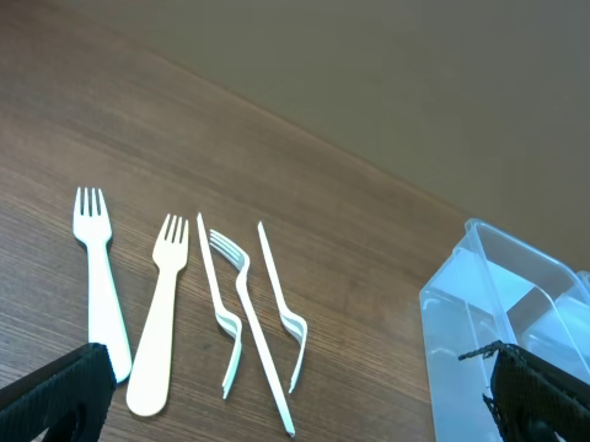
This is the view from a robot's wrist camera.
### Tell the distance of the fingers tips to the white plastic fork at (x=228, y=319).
20.3 centimeters

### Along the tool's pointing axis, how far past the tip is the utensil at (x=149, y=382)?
9.7 centimeters

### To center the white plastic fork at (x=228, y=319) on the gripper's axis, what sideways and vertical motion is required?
Left by 5.5 centimeters, then down by 11.8 centimeters

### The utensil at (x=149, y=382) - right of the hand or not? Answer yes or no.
No

